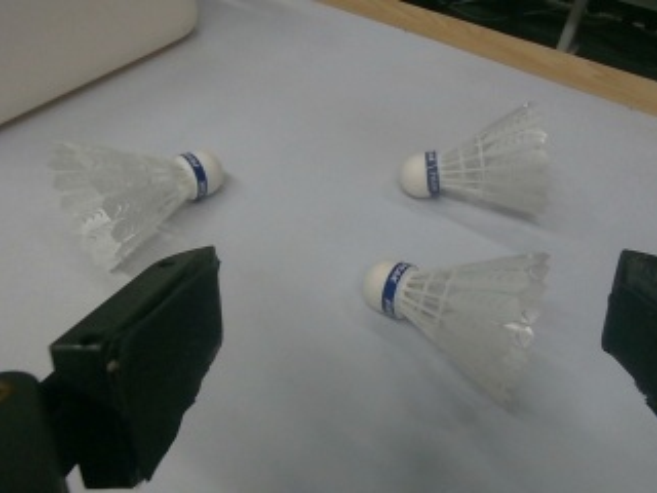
Input: camera to pixel [237, 442] distance pls
Give it in centimeters.
Output: I'd estimate 18.6 centimetres.
Input: what is distance of pixel [563, 109] to the camera
Give it in centimeters.
Output: 32.6 centimetres from the camera.
Input: When you look at this picture and think about how far things are from the camera, which would you say is nearer, pixel [536, 432] or pixel [602, 89]?
Output: Pixel [536, 432] is nearer.
Input: Does pixel [641, 210] lie farther from the camera than pixel [345, 42]?
Output: no
Input: Let me check the distance from pixel [530, 280] to pixel [345, 42]. Give it in centimeters.
Output: Just about 30.1 centimetres.
Input: Range to pixel [530, 280], in centimeters?
Output: Approximately 16.0 centimetres.
